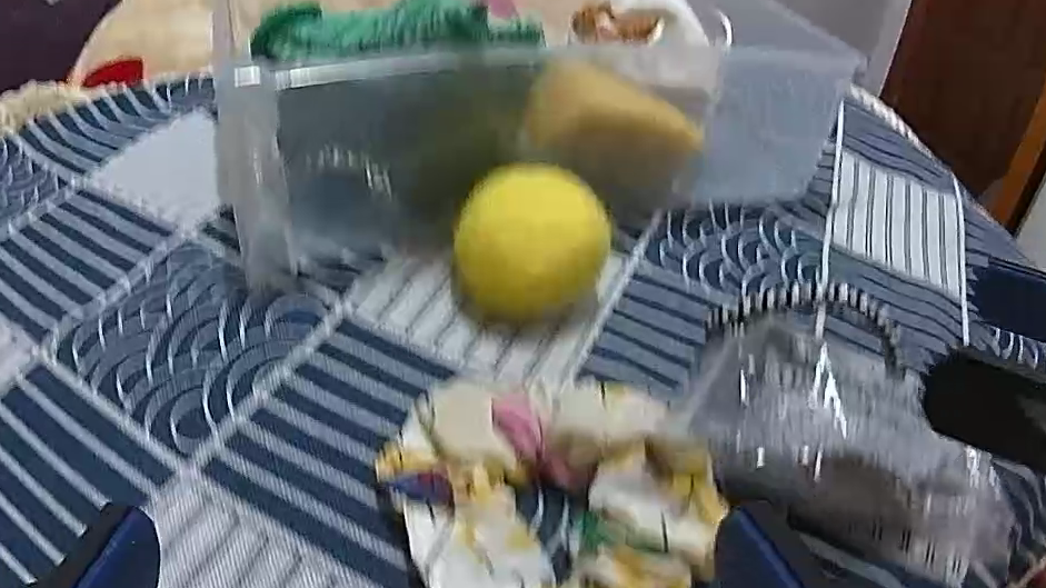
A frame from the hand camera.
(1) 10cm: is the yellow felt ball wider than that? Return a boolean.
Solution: False
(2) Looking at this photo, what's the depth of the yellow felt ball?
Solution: Roughly 19.8cm.
